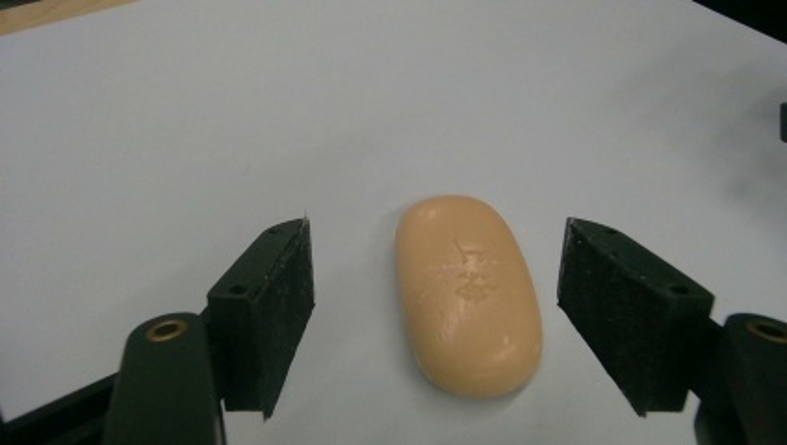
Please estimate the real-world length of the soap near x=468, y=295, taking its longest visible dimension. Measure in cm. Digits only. 8.9
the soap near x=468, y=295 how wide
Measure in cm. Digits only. 5.6
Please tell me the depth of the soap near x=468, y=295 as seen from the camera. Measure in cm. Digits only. 16.1
